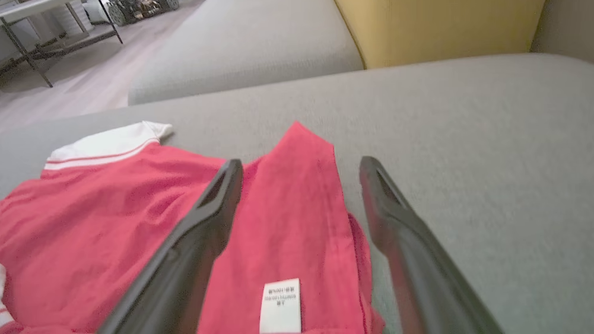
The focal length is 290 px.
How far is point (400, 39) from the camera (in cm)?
55.3
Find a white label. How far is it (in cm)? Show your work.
Location: (279, 312)
Edge pixels: (261, 306), (299, 305)
Size in pixels = √((299 − 261)² + (306 − 305)²) = 38 px
True size ≈ 2.5 cm
Depth = focal length × true size ÷ size in pixels = 290 × 2.5 ÷ 38 = 19.1 cm
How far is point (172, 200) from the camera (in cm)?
26.5
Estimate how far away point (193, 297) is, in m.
0.067
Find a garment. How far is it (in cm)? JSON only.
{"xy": [73, 234], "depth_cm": 26.2}
